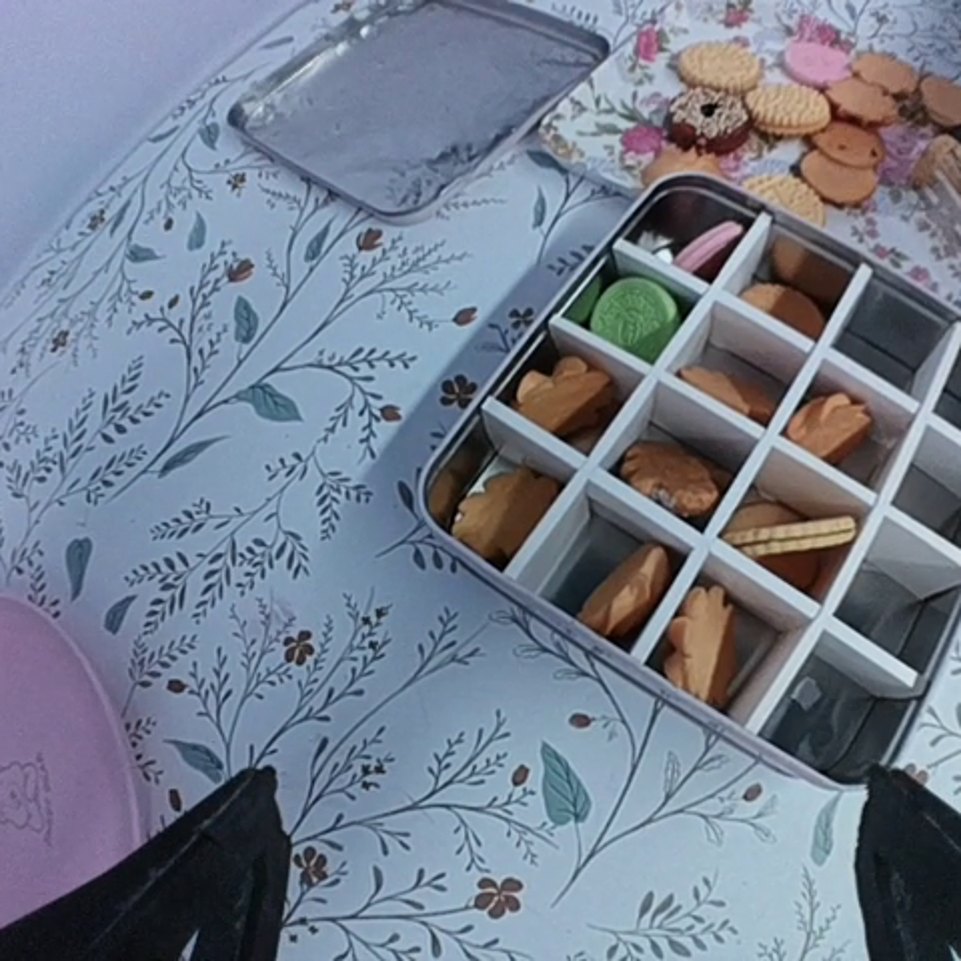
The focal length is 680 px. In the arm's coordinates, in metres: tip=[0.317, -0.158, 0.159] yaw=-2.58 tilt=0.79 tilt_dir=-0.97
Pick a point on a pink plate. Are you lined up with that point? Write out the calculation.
Pink plate: pixel (35, 769)
Where the gripper would land, going straight down: (588, 753)
Gap right in the image ≈ -0.260 m
Gap up in the image ≈ -0.036 m
Image right, in the arm's axes = (cos(yaw), sin(yaw)) = (cos(-2.58), sin(-2.58)) = (-0.846, -0.533)
Image up, in the arm's axes = (-sin(yaw), cos(yaw)) = (0.533, -0.846)
Move = gap right × image right + gap up × image up = -0.260 × (-0.846, -0.533) + (-0.036) × (0.533, -0.846) = (0.201, 0.169) m
Goal = tip + move = (0.317, -0.158) + (0.201, 0.169) = (0.518, 0.011) m
Length of the move = √(0.201² + 0.169²) = 0.263 m
Lined up (within 0.02 m)? 0.263 ≥ 0.02, so no
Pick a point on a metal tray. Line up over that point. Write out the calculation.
Metal tray: pixel (839, 659)
Where the gripper would land, going straight down: (588, 753)
Gap right in the image ≈ 0.088 m
Gap up in the image ≈ 0.031 m
Image right, in the arm's axes = (cos(yaw), sin(yaw)) = (cos(-2.58), sin(-2.58)) = (-0.846, -0.533)
Image up, in the arm's axes = (-sin(yaw), cos(yaw)) = (0.533, -0.846)
Move = gap right × image right + gap up × image up = 0.088 × (-0.846, -0.533) + 0.031 × (0.533, -0.846) = (-0.058, -0.073) m
Goal = tip + move = (0.317, -0.158) + (-0.058, -0.073) = (0.259, -0.231) m
Length of the move = √((-0.058)² + (-0.073)²) = 0.093 m
Lined up before the move (within 0.02 m)? 0.093 ≥ 0.02, so no
